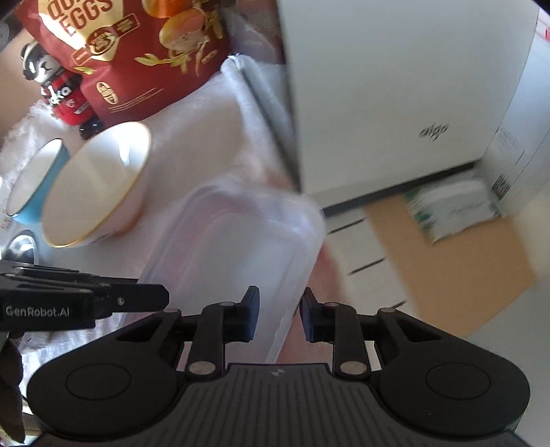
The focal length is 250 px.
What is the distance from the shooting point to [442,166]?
0.196m

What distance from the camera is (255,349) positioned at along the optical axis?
140 mm

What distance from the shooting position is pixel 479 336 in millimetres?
146

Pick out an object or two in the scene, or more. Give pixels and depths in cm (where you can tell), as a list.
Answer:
- blue bowl [38,179]
- red snack bag [138,58]: 26.2 cm
- small figurine [58,89]

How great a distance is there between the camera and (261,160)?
0.730ft

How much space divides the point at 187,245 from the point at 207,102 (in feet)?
0.820

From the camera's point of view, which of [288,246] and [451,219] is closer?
[288,246]

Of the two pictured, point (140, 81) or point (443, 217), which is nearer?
point (443, 217)

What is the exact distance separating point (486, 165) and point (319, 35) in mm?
225

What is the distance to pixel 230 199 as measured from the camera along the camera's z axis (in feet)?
0.582

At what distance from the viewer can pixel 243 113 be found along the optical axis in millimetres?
250

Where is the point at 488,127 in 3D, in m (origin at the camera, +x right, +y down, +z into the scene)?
(0.189, -0.092, 0.163)

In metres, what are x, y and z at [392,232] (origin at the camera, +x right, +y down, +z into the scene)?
(0.095, 0.003, 0.204)

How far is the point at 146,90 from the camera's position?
0.308 meters

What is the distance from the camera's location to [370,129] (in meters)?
0.142

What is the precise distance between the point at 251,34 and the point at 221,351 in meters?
0.246

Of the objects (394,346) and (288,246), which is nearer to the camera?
(394,346)

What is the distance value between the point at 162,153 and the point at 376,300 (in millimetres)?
289
